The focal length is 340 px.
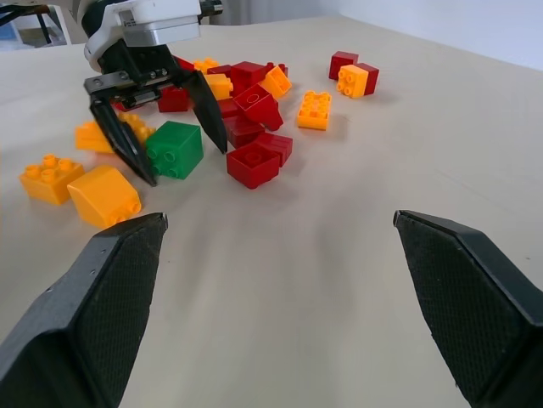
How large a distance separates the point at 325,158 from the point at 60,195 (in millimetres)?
215

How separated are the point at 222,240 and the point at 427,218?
155mm

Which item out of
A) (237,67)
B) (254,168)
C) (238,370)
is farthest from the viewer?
(237,67)

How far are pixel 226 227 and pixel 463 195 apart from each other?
192mm

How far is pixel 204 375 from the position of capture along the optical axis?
0.506 feet

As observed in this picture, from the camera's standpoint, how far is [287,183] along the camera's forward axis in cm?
27.6

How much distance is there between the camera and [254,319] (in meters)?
0.178

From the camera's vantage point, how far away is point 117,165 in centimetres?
27.3

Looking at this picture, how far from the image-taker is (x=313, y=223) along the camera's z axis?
0.781 feet

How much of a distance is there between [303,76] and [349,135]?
0.166 meters

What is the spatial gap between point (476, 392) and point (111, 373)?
2.88 inches

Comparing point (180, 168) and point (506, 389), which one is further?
point (180, 168)

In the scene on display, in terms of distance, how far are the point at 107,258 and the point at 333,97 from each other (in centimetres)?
39.3

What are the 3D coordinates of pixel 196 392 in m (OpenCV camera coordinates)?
(-0.031, 0.084, 0.147)

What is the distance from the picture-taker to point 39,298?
2.46 inches

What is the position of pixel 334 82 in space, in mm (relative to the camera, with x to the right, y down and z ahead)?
(92, -166, 454)

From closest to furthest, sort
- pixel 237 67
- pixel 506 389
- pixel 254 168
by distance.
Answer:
pixel 506 389
pixel 254 168
pixel 237 67

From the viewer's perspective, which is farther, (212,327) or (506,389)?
(212,327)

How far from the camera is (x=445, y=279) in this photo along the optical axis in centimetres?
7.7

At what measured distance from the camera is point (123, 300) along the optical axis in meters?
0.071

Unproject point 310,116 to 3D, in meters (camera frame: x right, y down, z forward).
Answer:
(0.043, -0.087, 0.333)

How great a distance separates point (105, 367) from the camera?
64 mm

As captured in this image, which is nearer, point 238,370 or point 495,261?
point 495,261
